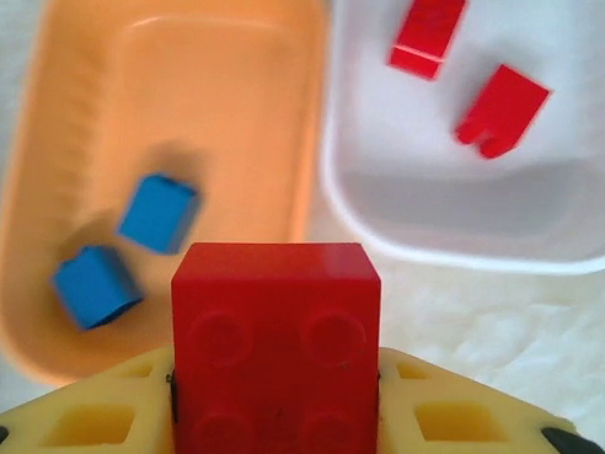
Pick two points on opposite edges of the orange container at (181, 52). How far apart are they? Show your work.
Physical span ≈ 16.4 cm
Opposite edges: (18, 135), (308, 201)
Span in pixels = √((308 − 18)² + (201 − 135)²) = 297 px
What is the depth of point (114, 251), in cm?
30.9
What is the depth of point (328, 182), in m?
0.240
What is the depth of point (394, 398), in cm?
7.0
